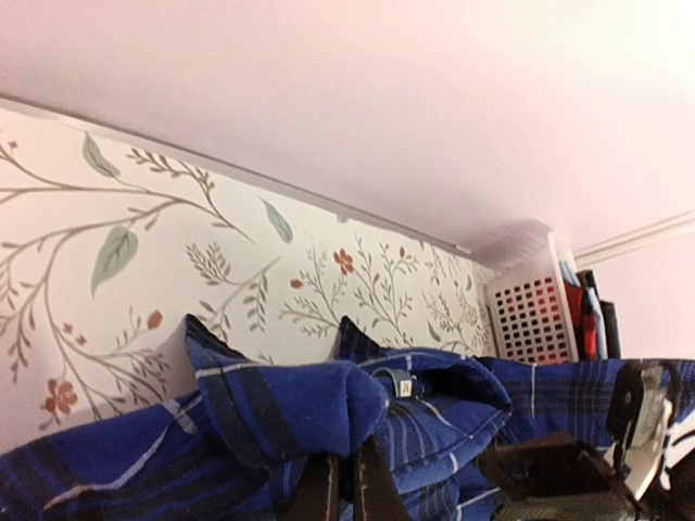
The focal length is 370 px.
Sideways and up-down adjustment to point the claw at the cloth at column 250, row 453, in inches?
left: 1.0, down: 0.1
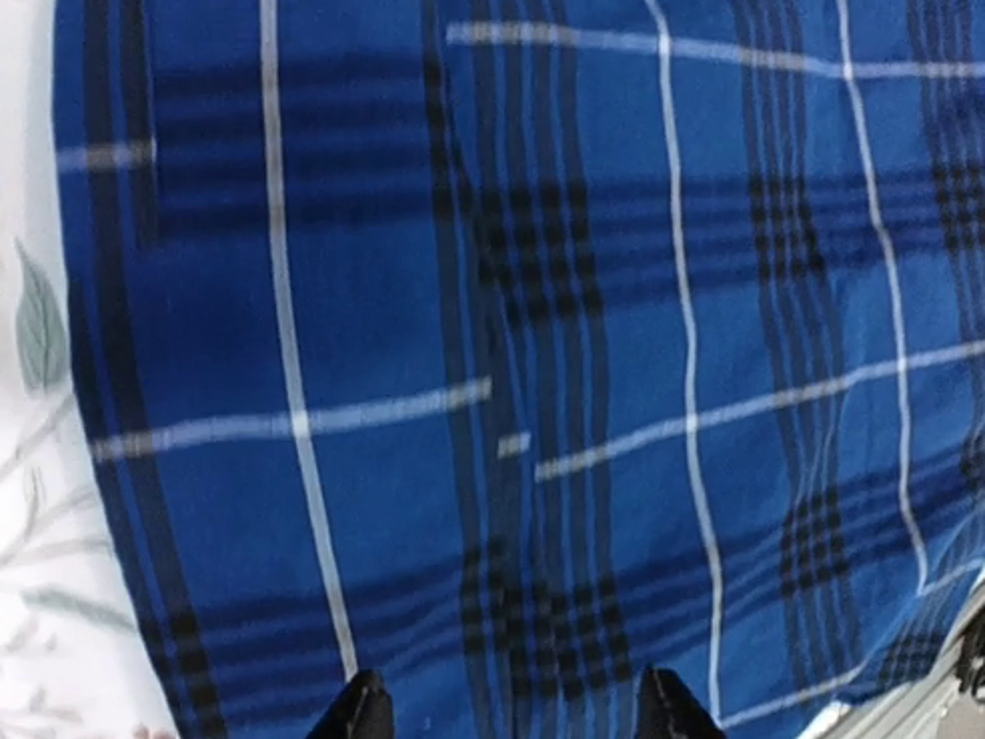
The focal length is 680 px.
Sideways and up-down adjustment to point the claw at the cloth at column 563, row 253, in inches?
right: 0.5, up: 1.2
